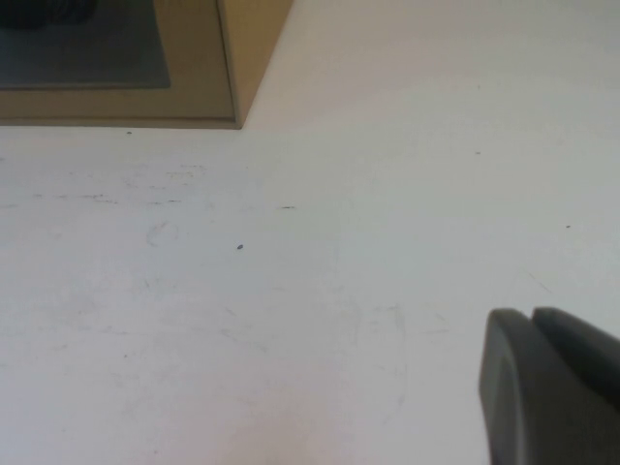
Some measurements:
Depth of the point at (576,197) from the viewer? ~0.363 m
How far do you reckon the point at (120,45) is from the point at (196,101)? ~0.066 m
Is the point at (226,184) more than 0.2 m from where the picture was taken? yep
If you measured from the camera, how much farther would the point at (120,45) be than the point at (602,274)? ~0.119 m
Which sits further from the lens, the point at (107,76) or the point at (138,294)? the point at (107,76)
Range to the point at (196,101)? ~0.451 m
